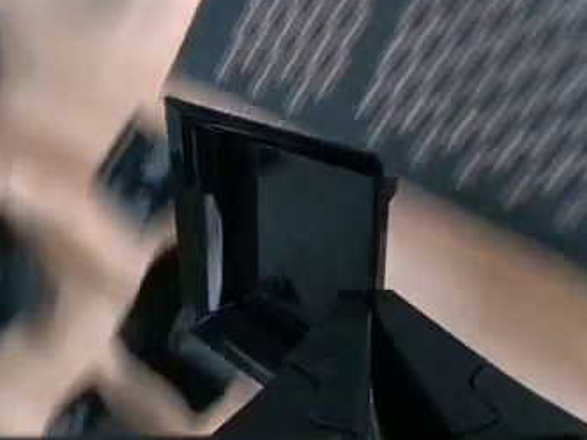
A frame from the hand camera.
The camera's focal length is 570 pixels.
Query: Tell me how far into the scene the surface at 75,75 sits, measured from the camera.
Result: Close to 44.4 cm.
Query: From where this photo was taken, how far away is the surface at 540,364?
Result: Looks like 29.9 cm.
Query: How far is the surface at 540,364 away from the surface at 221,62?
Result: Around 22.4 cm, point to point.
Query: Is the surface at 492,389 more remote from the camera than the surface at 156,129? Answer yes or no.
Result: No.
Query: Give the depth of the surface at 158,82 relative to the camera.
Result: Maybe 41.1 cm.
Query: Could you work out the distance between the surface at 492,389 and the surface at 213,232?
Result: That's roughly 8.5 cm.
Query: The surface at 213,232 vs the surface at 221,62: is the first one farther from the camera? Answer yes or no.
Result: No.
